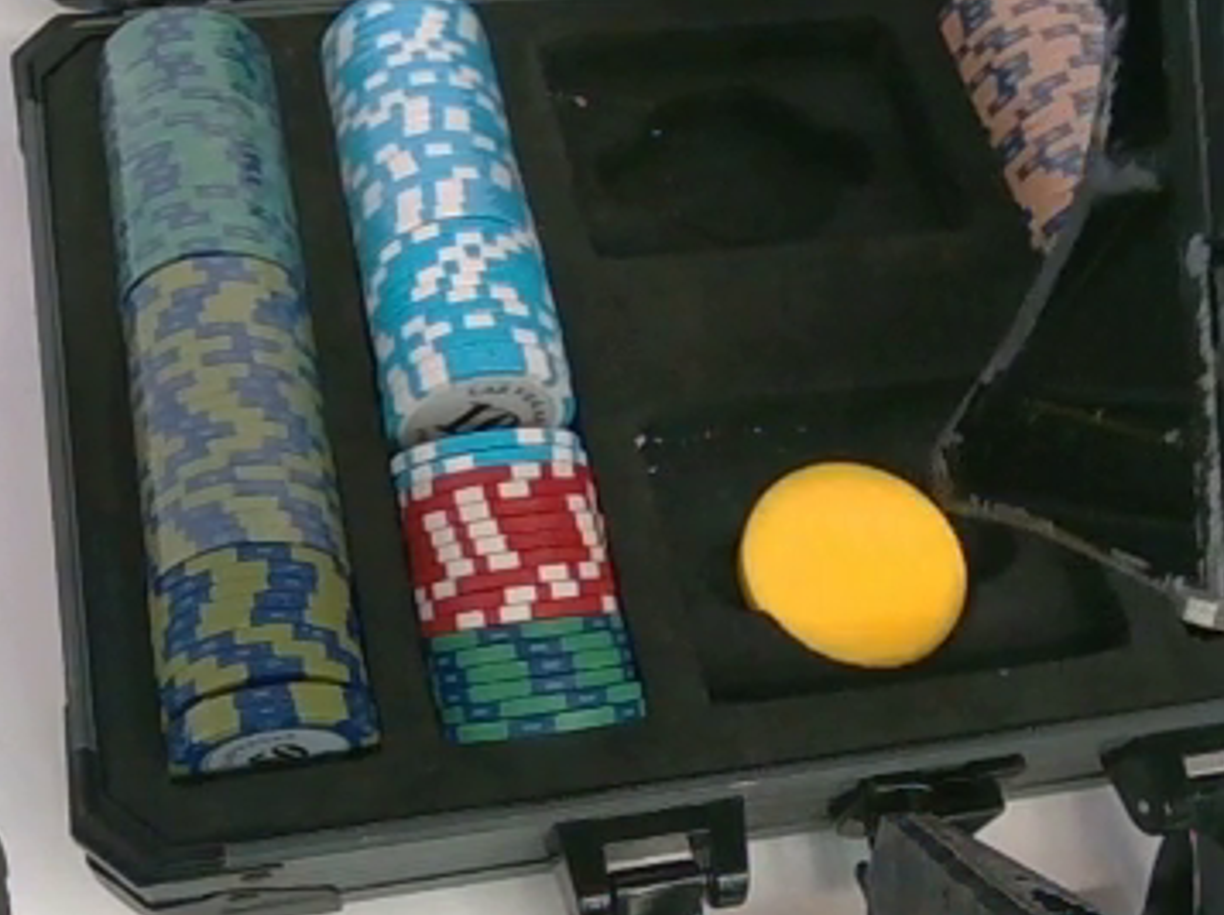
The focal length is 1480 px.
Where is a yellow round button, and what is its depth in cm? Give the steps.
Pixel: (848, 536)
Edges: (766, 496), (948, 632)
Apparent span = √((948 − 766)² + (632 − 496)²) = 227 px
Actual span ≈ 4.8 cm
Depth = focal length × actual span / apparent span = 1480 × 4.8 / 227 = 31.3 cm
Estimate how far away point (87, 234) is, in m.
0.31
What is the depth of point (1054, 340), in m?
0.24
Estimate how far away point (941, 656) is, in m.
0.31
